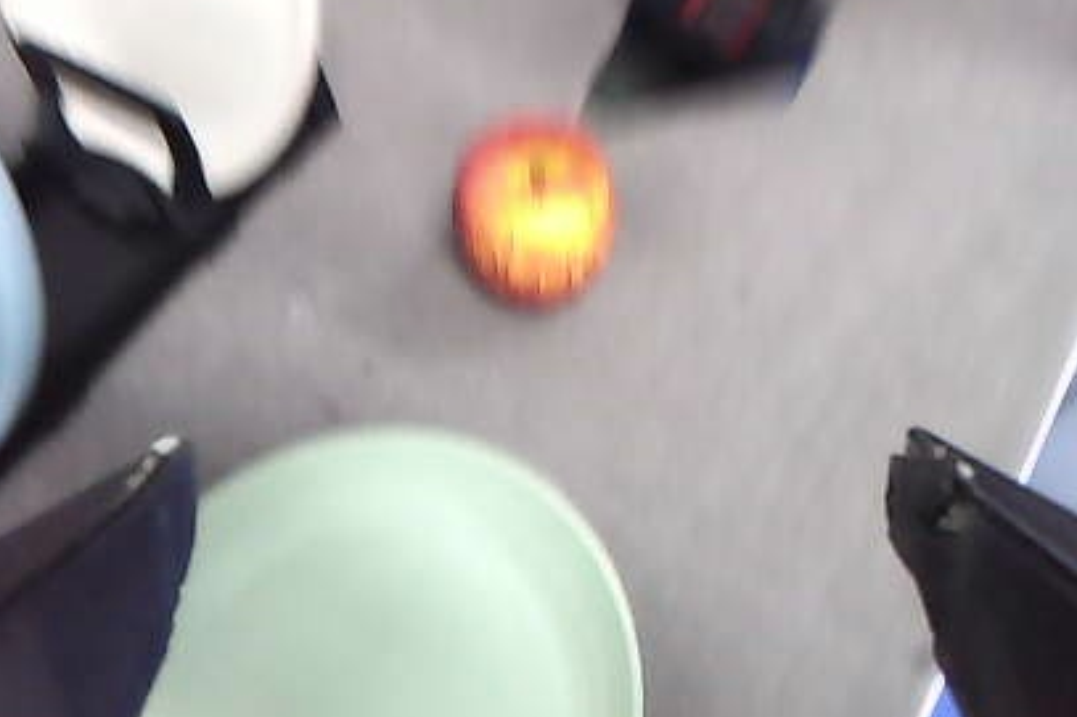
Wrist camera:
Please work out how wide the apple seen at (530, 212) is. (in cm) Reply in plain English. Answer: Side to side, the width of the apple seen at (530, 212) is about 7 cm.
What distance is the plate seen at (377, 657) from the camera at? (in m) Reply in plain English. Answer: The range from the camera to the plate seen at (377, 657) is 0.45 m.
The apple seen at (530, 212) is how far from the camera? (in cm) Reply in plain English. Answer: The range from the camera to the apple seen at (530, 212) is 49 cm.
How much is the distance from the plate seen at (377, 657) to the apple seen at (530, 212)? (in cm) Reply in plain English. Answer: The distance from the plate seen at (377, 657) to the apple seen at (530, 212) is 18 cm.
